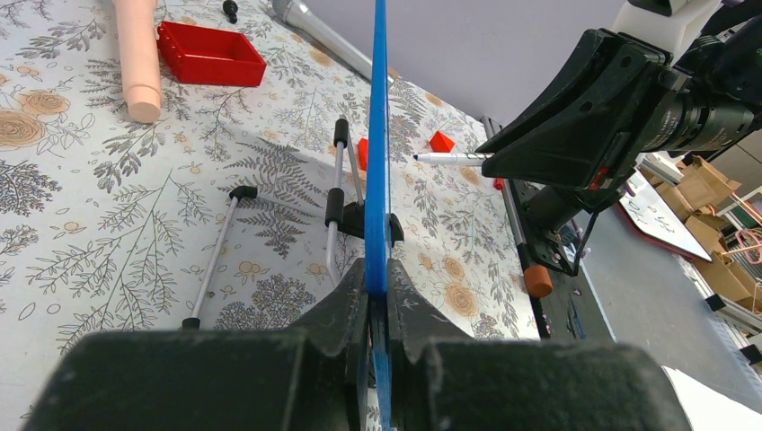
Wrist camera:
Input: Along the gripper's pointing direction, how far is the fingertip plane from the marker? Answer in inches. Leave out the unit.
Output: 5.2
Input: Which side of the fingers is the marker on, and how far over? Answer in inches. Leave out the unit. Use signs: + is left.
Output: -2.3
